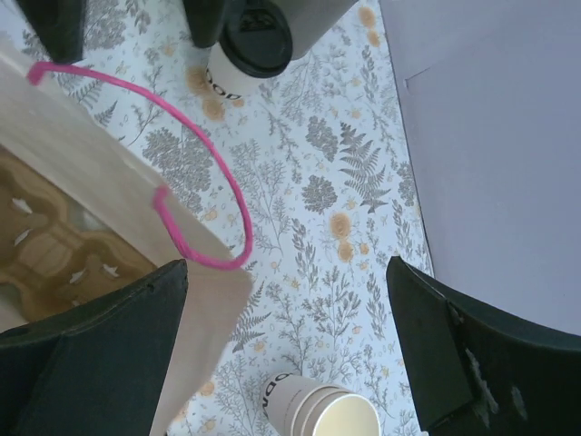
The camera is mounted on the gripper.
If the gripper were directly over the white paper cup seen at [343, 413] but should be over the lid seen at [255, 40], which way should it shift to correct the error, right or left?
left

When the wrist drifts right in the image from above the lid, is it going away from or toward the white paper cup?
toward

